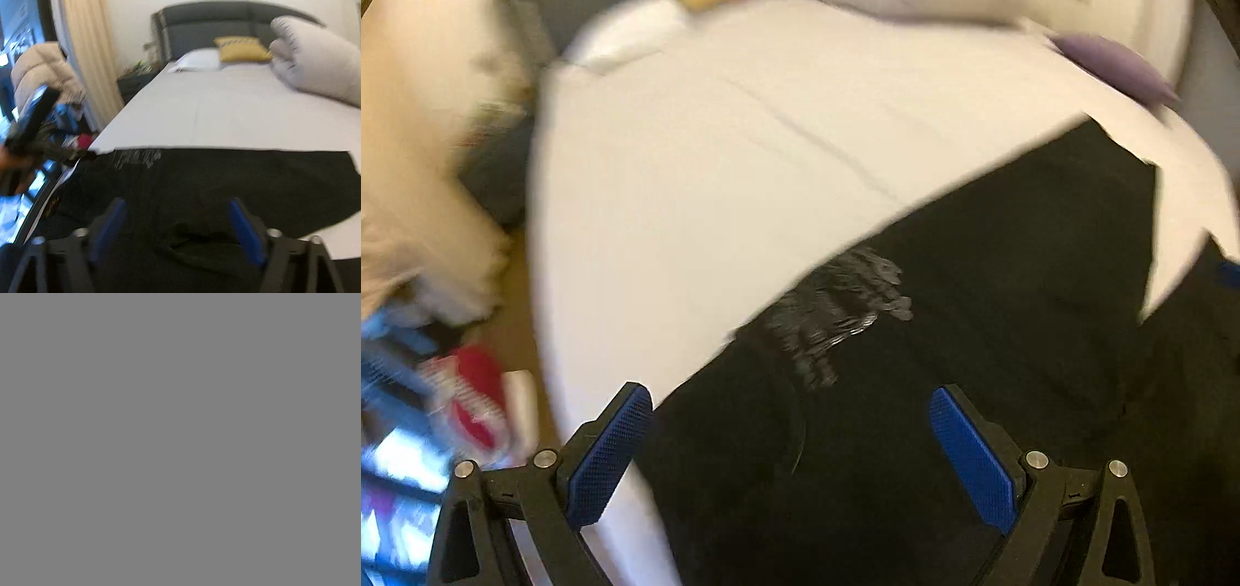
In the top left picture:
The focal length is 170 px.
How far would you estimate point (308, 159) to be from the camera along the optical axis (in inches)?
12.10

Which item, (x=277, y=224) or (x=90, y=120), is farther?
(x=90, y=120)

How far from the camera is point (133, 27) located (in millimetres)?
1532

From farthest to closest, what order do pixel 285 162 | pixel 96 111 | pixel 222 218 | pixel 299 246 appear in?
pixel 96 111
pixel 285 162
pixel 222 218
pixel 299 246

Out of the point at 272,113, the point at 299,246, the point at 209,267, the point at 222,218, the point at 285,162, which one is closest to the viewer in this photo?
the point at 299,246

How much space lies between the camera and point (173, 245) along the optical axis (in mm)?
205

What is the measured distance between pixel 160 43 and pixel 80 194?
5.911 feet

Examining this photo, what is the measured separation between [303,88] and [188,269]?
36.99 inches

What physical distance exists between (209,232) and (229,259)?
0.05 metres

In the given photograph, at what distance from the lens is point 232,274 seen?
160 millimetres

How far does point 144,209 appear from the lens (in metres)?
0.27

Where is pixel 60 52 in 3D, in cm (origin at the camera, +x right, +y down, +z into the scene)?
(-78.0, -63.3, 73.6)

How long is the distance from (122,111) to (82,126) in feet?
3.15

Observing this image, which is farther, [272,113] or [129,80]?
[129,80]

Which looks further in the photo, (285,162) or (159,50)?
(159,50)

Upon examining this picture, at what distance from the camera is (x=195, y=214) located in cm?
24.0

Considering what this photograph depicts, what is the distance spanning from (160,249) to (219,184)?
0.517 ft

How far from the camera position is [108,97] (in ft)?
5.14

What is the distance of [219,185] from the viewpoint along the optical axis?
0.30 meters

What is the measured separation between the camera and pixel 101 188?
1.009ft

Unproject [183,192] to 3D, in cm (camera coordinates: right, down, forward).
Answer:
(0.5, 8.3, 29.1)

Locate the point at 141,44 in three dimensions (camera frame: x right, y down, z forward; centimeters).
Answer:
(-45.9, -123.6, 166.9)

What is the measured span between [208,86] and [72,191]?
0.77 metres
